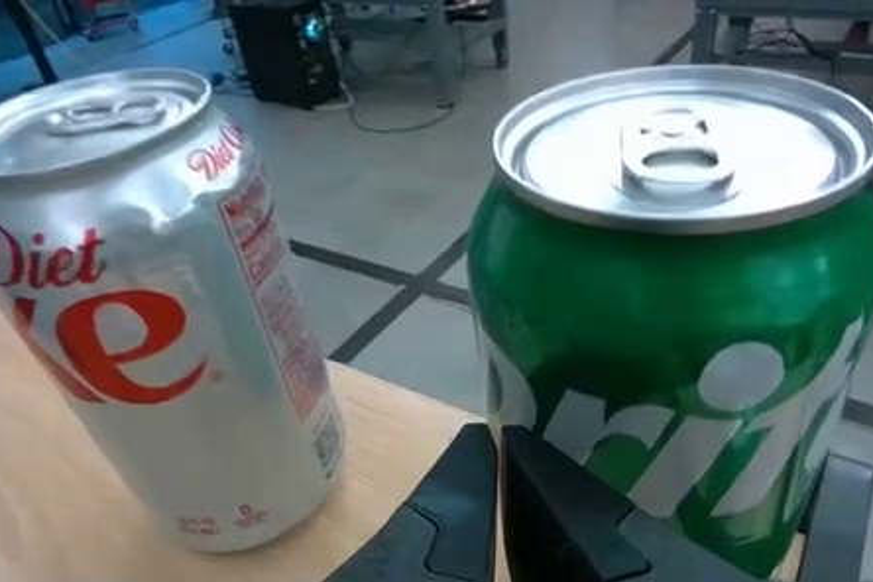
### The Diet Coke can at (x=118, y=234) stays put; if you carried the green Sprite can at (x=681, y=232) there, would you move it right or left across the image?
Left.

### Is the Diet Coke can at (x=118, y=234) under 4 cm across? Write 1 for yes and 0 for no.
0

